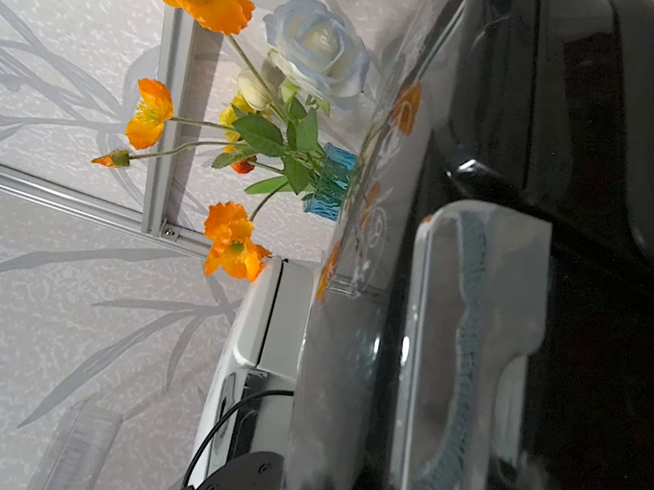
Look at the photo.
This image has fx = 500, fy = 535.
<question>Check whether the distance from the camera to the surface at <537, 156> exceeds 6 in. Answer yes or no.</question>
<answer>No.</answer>
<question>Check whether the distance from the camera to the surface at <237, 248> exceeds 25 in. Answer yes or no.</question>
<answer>No.</answer>
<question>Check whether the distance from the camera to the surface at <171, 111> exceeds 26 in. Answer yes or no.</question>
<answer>No.</answer>
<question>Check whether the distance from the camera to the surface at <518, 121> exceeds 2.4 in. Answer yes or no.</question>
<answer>Yes.</answer>
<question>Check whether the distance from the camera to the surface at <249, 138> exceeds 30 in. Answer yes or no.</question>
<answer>No.</answer>
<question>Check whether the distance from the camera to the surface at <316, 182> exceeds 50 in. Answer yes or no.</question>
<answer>No.</answer>
